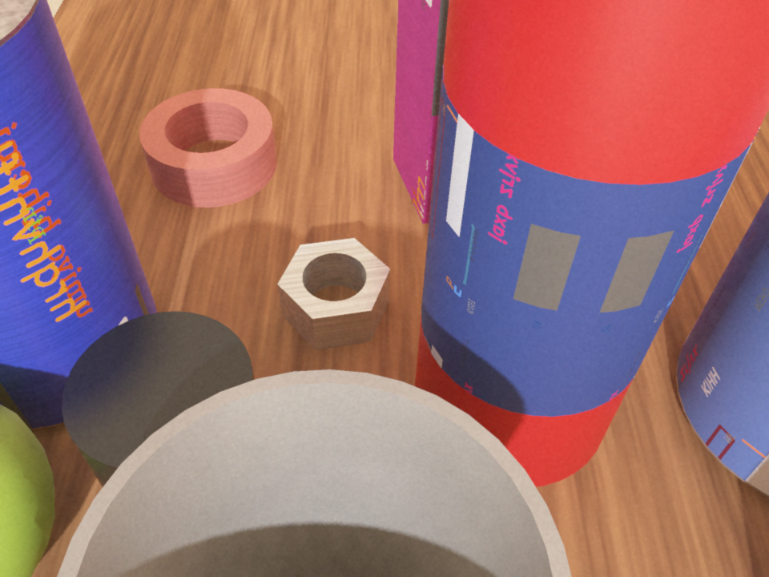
Q: How wide is the nut, so I know how far to open the claw? I need it in metres.
A: Approximately 0.035 m
Q: width of the roll of tape? I need it in metres.
A: Approximately 0.048 m
Q: What's the camera's distance to the nut? I need it in metres.
A: Approximately 0.250 m
Q: How far are the nut seen at (x=330, y=272) and the roll of tape seen at (x=214, y=169) from each other? I need it in metres.
A: Approximately 0.061 m
